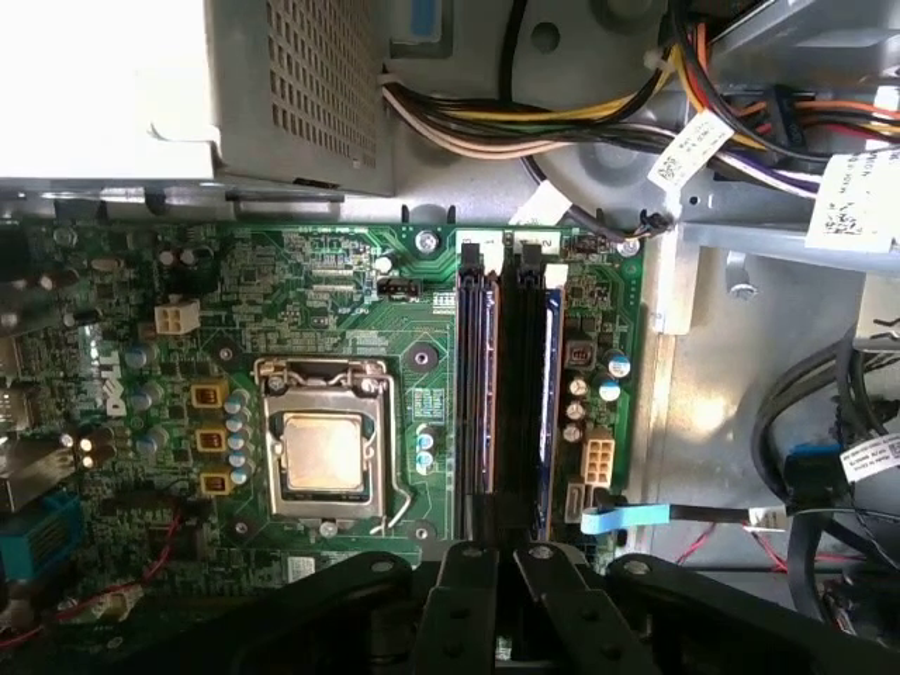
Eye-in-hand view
<question>Wider than 68 mm? I mean the CPU socket.</question>
<answer>No</answer>
<question>Not the pixel distance, the real one: how far is the square silver processor at (324, 442) from the CPU socket at (329, 408)?</question>
<answer>I get 14 mm.</answer>
<question>Measure the width of the square silver processor at (324, 442) from the image.</question>
<answer>About 30 mm.</answer>
<question>What distance is the CPU socket from the camera at?</question>
<answer>Its depth is about 211 mm.</answer>
